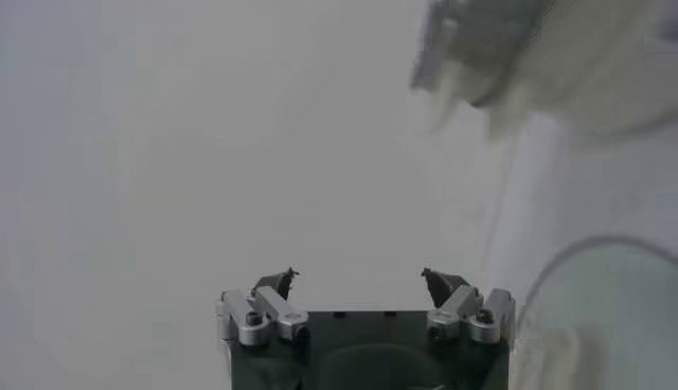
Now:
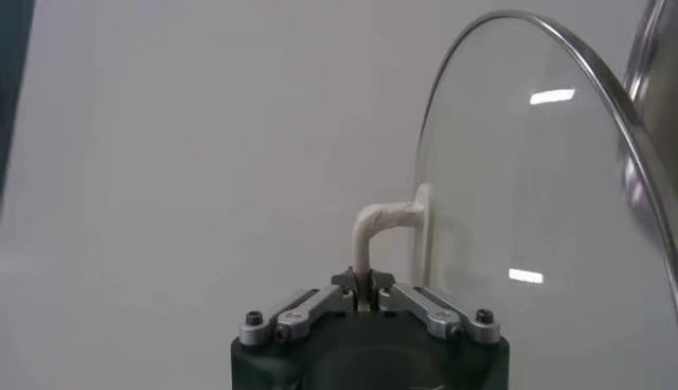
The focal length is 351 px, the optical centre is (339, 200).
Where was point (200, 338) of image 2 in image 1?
[87, 211]
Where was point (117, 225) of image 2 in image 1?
out of view
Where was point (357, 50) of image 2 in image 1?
out of view
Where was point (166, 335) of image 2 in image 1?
[52, 209]
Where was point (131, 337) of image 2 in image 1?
[13, 211]
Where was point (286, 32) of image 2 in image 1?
out of view
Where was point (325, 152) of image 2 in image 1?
[215, 50]
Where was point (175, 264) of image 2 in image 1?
[63, 143]
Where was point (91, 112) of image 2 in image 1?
out of view
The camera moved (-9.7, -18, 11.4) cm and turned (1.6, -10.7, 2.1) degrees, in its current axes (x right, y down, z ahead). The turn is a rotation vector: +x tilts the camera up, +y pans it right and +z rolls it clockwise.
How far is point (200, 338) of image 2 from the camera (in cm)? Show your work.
Match in image 1: (87, 211)
Lens distortion: small
Corrected for the turn = (87, 211) rotated by (-1.6, 10.7, -2.1) degrees = (176, 226)
Disparity in y = 226 - 338 = -112 px
Pixels from centre = 226 - 200 = 26 px
Depth = (focal length * move down - pixels from centre * move ahead) / disparity = (351 * (-18) - 26 * 11.4) / (-112) = (-6318 - 296.4) / (-112) = -6614.4 / (-112) = 59.1 cm
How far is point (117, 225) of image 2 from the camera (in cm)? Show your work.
Match in image 1: out of view, so can't triangulate
Depth ≈ 61.4 cm
